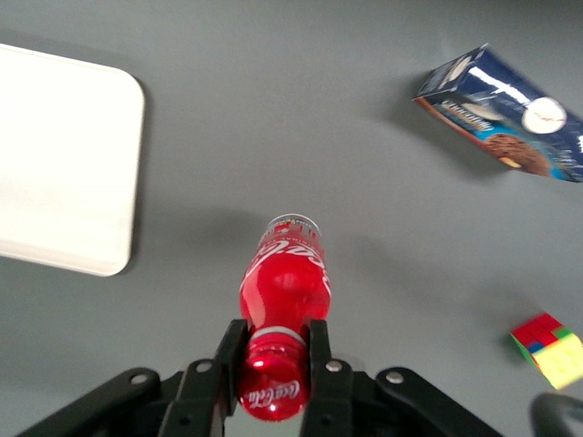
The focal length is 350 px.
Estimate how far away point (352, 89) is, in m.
0.417
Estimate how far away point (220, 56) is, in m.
0.413
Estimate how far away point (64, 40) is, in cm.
41.4
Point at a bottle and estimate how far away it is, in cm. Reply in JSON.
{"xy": [284, 295], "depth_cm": 16.8}
